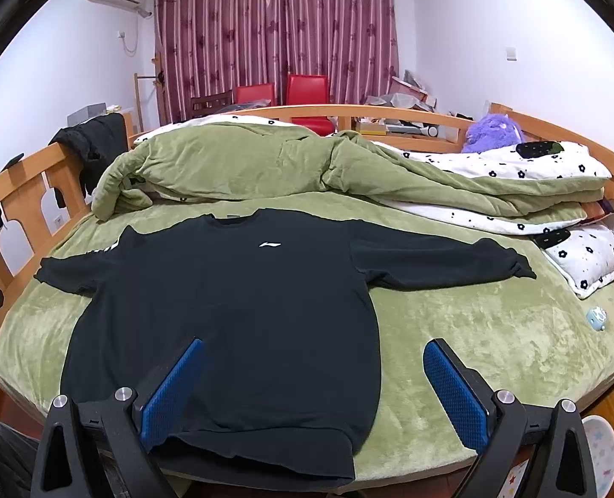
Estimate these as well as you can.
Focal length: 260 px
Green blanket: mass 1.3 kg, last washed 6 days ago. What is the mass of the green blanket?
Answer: The green blanket has a mass of 1.3 kg.
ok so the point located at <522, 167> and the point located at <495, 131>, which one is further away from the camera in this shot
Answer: the point located at <495, 131>
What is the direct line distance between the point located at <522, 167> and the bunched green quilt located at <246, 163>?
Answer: around 90.5cm
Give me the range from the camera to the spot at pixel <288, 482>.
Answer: around 19.5cm
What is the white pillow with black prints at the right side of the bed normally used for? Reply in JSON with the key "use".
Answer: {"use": "supporting the head while resting or sleeping"}
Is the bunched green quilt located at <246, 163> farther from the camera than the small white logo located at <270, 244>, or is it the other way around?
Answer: the bunched green quilt
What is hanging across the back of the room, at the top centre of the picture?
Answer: Patterned purplish-pink curtains
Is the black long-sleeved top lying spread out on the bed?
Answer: Yes, the black top is laid out flat on the bed.
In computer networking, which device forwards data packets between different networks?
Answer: A router
